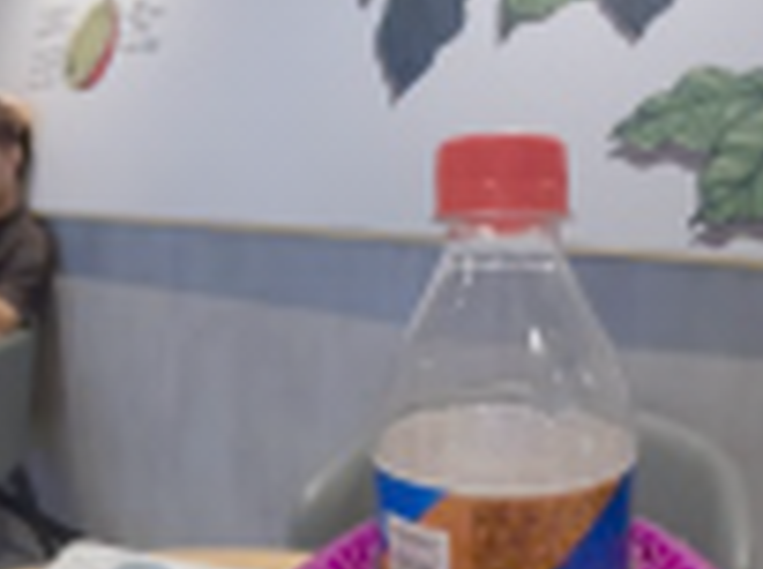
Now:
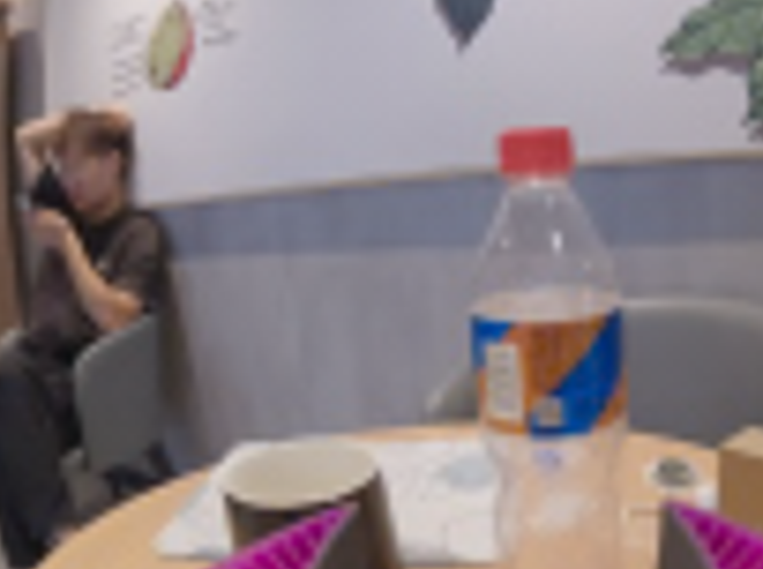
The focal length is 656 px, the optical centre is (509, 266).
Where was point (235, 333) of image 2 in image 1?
[110, 367]
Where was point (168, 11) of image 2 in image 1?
[98, 6]
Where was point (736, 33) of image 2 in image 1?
[696, 127]
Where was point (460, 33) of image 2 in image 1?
[395, 82]
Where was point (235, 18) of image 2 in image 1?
[163, 26]
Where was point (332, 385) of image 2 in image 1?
[204, 442]
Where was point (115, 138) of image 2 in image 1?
[18, 133]
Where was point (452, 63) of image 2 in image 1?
[381, 114]
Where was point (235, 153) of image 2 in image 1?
[137, 172]
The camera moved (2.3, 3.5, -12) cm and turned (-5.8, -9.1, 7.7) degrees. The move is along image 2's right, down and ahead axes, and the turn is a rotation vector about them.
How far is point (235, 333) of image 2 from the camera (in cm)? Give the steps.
In image 1: (110, 367)
Lens distortion: too large to triangulate
Depth: about 167.7 cm
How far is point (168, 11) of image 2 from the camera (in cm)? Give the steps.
In image 1: (98, 6)
Lens distortion: too large to triangulate
Depth: about 160.6 cm
